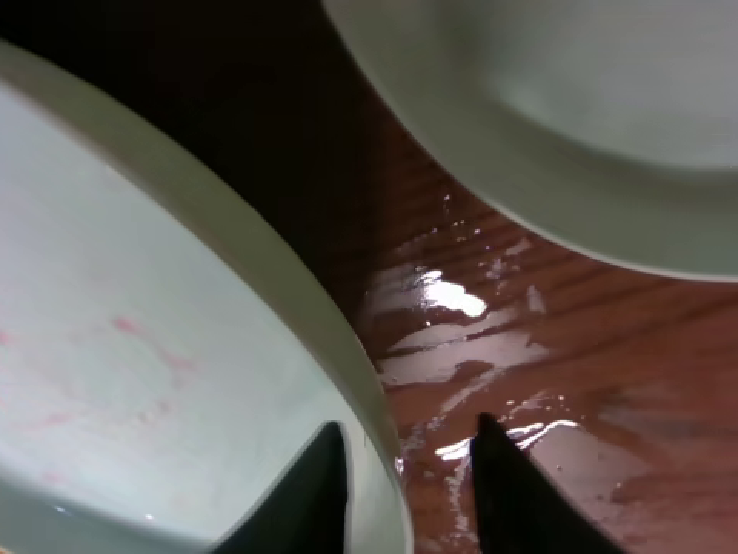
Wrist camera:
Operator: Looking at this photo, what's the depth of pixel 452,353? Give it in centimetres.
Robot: 14.9
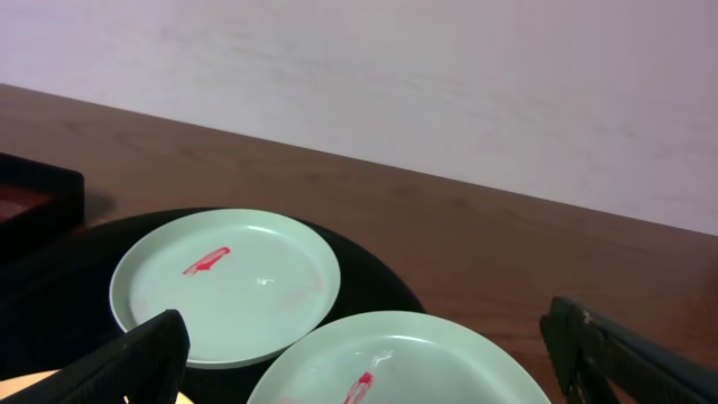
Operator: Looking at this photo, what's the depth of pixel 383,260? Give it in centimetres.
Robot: 39.5
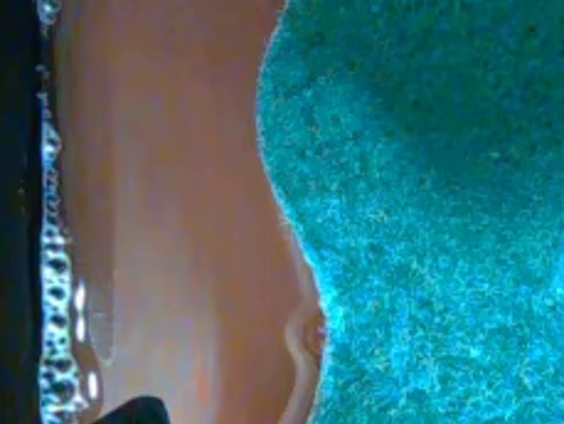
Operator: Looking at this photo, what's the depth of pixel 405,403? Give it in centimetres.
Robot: 12.8
